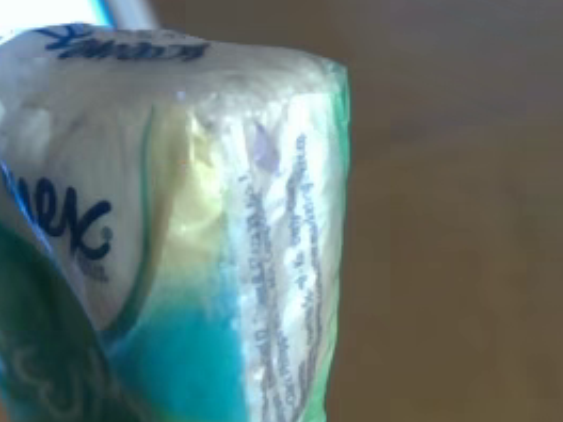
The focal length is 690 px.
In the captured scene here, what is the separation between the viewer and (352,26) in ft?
0.640

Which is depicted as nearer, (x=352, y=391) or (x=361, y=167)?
(x=361, y=167)

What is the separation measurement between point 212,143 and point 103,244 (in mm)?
15

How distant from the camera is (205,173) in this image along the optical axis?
0.066 m

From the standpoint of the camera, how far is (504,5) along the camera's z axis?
17.6cm

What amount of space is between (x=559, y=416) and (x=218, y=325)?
0.569 ft

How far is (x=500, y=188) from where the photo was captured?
0.634 ft

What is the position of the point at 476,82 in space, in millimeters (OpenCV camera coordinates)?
(51, -34, 186)

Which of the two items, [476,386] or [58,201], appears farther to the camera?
[476,386]

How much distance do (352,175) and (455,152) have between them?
0.032 meters

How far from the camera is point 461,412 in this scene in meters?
0.225

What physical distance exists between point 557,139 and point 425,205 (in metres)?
0.040

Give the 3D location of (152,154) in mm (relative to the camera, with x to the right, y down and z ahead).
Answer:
(-12, -5, 66)

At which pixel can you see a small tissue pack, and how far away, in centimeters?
(141,258), 6.9 centimeters

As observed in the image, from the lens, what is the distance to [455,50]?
0.185 m

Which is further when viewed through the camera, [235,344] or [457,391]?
[457,391]

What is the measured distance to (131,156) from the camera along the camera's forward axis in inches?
2.61

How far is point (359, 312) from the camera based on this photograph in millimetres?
228
